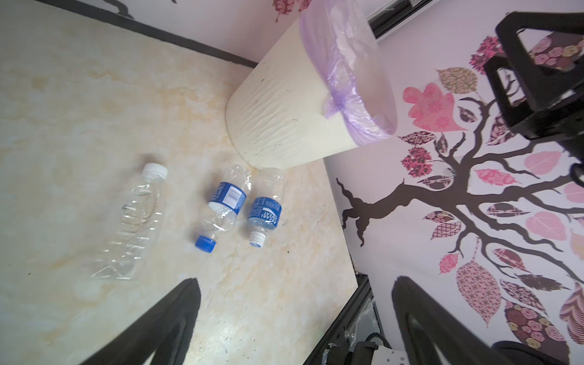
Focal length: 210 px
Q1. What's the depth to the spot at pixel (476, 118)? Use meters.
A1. ~0.508 meters

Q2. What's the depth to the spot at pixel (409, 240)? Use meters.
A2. ~0.660 meters

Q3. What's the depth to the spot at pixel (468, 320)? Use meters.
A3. ~0.594 meters

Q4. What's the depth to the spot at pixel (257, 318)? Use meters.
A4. ~0.426 meters

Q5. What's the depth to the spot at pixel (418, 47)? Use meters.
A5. ~0.561 meters

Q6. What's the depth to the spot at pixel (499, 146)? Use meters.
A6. ~0.490 meters

